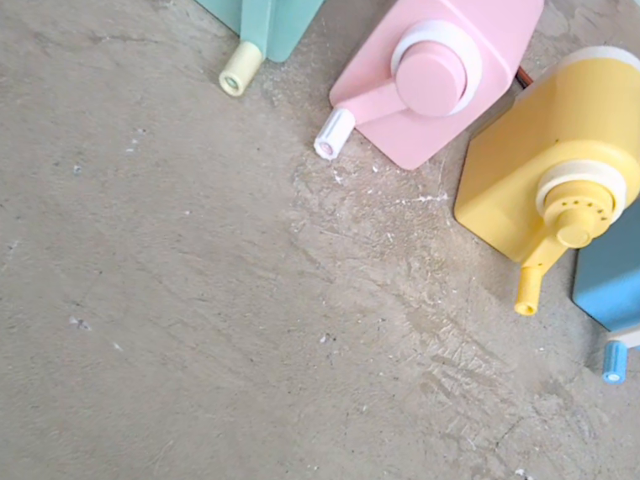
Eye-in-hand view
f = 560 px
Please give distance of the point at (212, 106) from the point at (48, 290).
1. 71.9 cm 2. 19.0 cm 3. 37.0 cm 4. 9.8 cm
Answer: 4
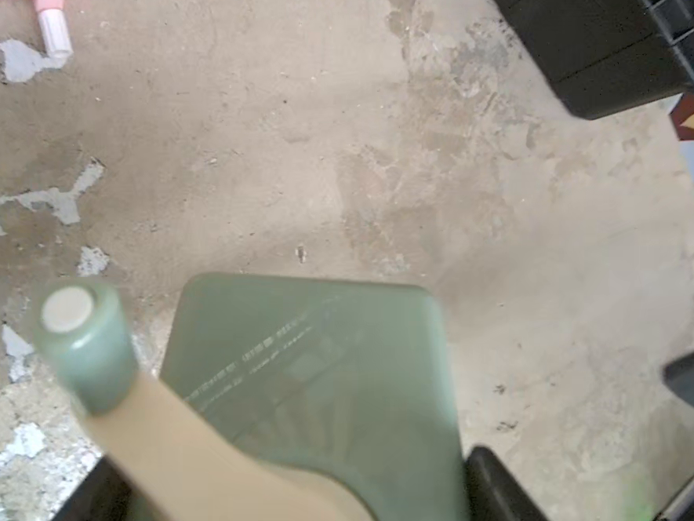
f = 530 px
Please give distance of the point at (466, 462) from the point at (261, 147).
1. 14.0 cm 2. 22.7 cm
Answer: 2
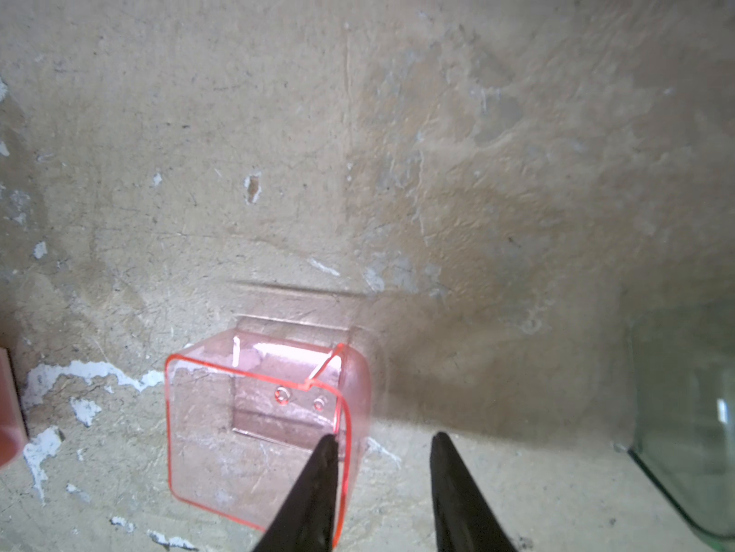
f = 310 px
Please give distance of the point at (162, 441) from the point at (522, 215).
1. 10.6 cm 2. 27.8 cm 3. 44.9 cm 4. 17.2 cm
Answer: 4
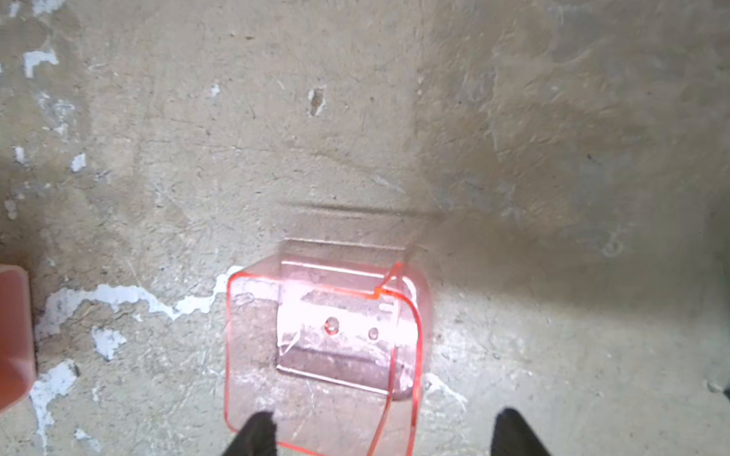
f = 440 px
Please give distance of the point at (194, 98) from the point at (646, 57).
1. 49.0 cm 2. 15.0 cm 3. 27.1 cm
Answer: 2
